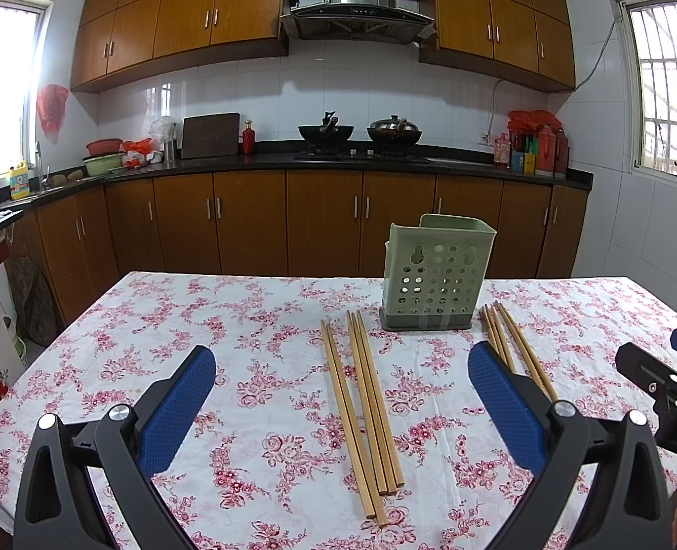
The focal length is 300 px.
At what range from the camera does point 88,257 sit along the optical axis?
125.8 centimetres

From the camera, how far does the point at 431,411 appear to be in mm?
266

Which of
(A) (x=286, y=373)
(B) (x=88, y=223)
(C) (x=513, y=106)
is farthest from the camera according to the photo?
(C) (x=513, y=106)

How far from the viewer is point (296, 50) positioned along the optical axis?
1595 millimetres

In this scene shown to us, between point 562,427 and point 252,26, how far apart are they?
1.901 m

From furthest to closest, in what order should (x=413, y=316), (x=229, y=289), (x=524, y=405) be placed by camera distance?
(x=229, y=289)
(x=413, y=316)
(x=524, y=405)

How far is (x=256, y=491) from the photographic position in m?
0.184

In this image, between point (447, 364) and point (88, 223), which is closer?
point (447, 364)

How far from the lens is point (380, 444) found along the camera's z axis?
0.228m

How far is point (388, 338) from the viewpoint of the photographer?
0.377m

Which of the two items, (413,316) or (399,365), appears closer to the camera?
(399,365)

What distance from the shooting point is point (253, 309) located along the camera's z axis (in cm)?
42.2

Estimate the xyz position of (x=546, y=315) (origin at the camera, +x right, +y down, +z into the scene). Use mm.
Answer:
(345, 72, 419)

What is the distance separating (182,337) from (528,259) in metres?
1.899

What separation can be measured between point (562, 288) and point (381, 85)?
1.766m

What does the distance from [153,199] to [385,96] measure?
1571 mm

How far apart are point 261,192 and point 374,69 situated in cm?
115.2

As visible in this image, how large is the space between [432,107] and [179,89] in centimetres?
179.4

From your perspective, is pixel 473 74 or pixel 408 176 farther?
pixel 473 74

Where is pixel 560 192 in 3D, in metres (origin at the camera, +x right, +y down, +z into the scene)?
(1.367, -0.488, 1.462)

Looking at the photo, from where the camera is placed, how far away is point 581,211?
151.4 centimetres

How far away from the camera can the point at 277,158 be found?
1501mm

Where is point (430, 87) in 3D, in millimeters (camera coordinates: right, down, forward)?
(629, -1271, 1718)
